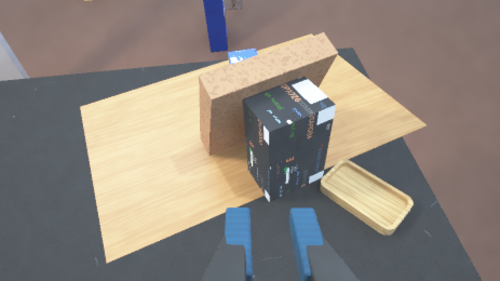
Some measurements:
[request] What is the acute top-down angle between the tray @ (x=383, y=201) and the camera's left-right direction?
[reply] Approx. 45°.
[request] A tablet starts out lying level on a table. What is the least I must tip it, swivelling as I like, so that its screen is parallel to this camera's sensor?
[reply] Approx. 43°.
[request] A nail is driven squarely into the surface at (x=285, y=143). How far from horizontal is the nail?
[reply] Approx. 0°.
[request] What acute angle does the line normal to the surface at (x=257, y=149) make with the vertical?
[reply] Approx. 90°.
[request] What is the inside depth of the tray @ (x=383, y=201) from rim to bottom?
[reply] Approx. 0.9 centimetres.
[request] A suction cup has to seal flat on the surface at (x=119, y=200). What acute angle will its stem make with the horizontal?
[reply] Approx. 90°.
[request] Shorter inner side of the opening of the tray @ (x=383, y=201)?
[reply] Approx. 4.9 centimetres.
